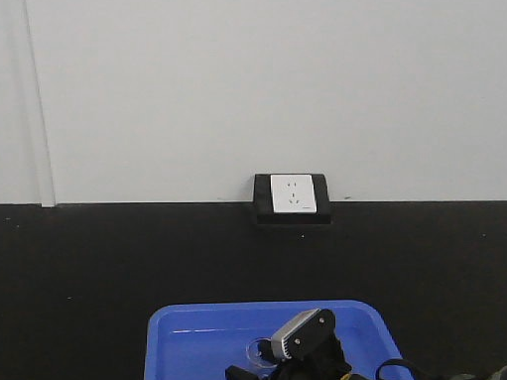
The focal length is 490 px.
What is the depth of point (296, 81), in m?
0.942
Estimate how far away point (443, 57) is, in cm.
93.2
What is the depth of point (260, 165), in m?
1.019
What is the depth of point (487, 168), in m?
1.030
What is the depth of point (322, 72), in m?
0.937
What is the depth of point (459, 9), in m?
0.896
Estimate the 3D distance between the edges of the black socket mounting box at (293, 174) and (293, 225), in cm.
11.0
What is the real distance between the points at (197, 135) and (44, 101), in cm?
30.8
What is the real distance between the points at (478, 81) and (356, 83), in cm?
23.8
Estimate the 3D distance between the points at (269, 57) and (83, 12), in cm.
35.0
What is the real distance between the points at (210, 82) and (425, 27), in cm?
41.3
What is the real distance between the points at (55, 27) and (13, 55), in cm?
10.0
